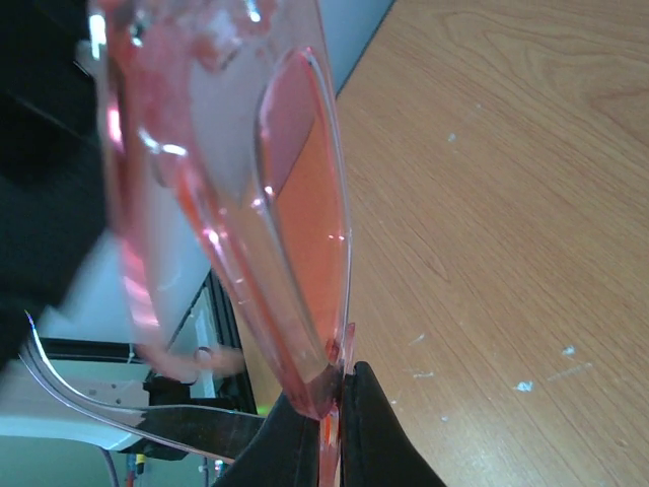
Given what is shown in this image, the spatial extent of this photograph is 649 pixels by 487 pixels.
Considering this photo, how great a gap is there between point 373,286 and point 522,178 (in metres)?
0.171

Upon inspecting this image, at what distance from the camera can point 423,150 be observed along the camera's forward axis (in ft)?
1.282

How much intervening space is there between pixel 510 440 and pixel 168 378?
0.392m

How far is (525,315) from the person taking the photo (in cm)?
27.5

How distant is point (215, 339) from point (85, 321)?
0.940 ft

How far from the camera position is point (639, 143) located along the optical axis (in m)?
0.243

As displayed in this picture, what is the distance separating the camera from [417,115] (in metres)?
0.409

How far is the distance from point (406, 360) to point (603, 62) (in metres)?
0.271

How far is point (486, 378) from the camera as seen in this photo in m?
0.288

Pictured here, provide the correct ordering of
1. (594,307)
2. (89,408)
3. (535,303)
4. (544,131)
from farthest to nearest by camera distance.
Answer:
(89,408)
(544,131)
(535,303)
(594,307)

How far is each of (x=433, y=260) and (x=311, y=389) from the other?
29.0 centimetres

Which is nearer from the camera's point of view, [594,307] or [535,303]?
[594,307]

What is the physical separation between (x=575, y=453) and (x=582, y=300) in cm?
9.1

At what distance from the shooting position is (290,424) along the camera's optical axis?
0.212 ft

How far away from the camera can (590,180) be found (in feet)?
0.858

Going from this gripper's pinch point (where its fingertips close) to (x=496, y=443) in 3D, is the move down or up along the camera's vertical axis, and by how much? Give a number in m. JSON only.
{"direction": "down", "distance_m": 0.107}

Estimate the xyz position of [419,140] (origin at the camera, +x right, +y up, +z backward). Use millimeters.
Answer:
(95, 101, -398)

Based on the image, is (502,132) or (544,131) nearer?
(544,131)

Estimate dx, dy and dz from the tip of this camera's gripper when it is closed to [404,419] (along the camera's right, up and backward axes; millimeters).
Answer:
(67, -119, -241)

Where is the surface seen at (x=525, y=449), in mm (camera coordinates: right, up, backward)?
(132, -136, -256)

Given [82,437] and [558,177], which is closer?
[558,177]

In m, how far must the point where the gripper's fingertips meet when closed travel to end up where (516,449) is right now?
0.232

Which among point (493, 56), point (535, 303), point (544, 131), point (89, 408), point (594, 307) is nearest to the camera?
point (594, 307)

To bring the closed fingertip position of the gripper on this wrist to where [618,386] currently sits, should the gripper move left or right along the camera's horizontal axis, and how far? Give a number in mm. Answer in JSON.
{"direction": "right", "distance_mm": 167}

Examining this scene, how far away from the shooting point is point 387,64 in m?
0.469

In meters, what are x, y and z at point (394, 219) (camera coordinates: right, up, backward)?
(0.071, 0.022, -0.400)

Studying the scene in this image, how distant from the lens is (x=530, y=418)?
258mm
